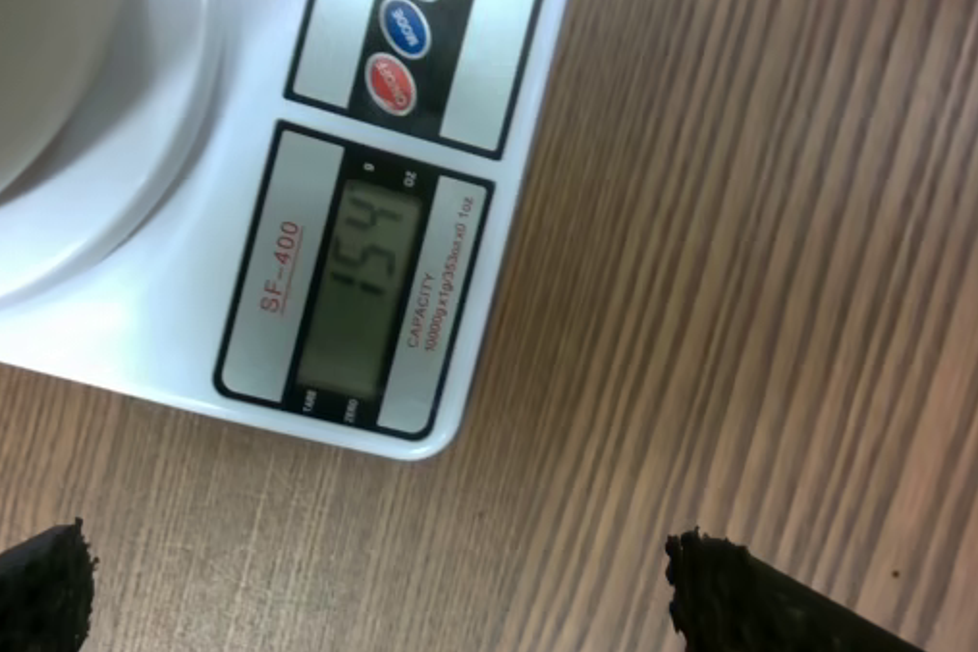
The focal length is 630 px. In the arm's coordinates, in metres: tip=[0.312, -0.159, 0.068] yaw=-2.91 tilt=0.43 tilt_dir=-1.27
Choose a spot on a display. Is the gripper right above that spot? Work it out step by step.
Display: at (355, 284)
Where the gripper would land: (403, 457)
Gap right in the picture ≈ -0.012 m
Gap up in the picture ≈ 0.047 m
Picture right, in the arm's axes = (cos(yaw), sin(yaw)) = (cos(-2.91), sin(-2.91)) = (-0.973, -0.230)
Picture up, in the arm's axes = (-sin(yaw), cos(yaw)) = (0.230, -0.973)
Move = gap right × picture right + gap up × picture up = -0.012 × (-0.973, -0.230) + 0.047 × (0.230, -0.973) = (0.022, -0.043) m
Goal = tip + move = (0.312, -0.159) + (0.022, -0.043) = (0.334, -0.202) m
Distance to move = √(0.022² + (-0.043)²) = 0.048 m
Lined up (within 0.02 m)? 0.048 ≥ 0.02, so no
